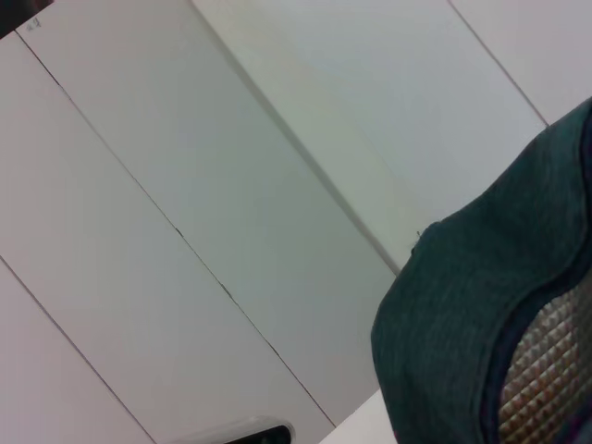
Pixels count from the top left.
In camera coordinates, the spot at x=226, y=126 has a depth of 1.4 m.
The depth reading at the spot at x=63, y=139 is 1.4 m.
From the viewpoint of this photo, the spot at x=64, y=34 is 1.4 m away.
